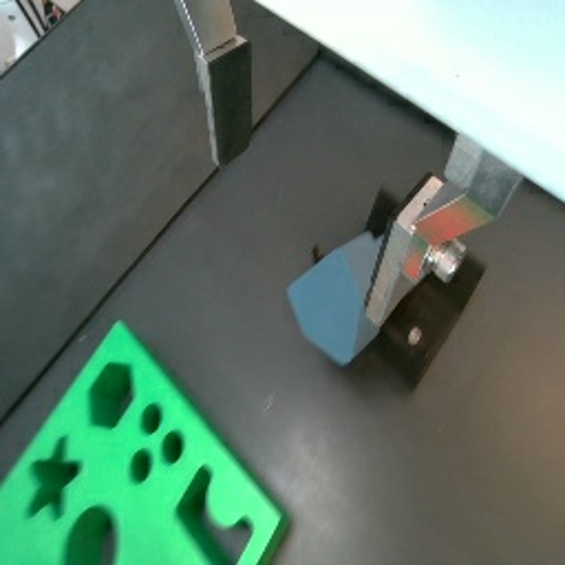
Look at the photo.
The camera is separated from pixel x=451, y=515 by 0.29 m.
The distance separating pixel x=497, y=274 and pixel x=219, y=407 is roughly 0.30 m.
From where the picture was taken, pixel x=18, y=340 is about 0.41 m away.
